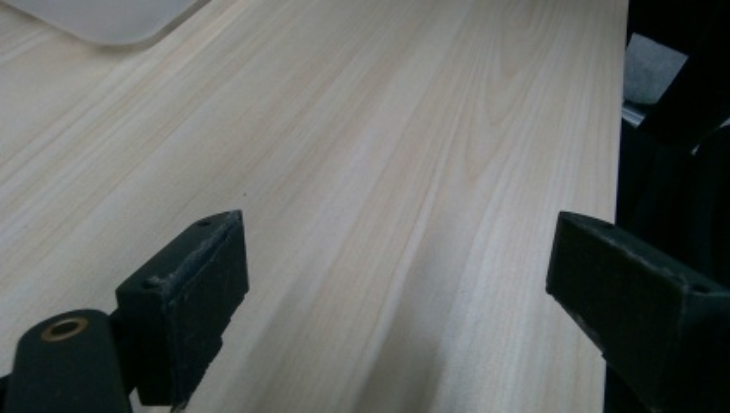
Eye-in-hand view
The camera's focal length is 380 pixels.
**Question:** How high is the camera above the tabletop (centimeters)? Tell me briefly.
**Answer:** It's 13.0 cm up.

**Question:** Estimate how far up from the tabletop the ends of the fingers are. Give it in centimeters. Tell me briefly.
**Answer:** The drop is 3.1 cm.

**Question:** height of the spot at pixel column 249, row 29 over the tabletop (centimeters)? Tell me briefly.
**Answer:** Its height is 0.0 cm.

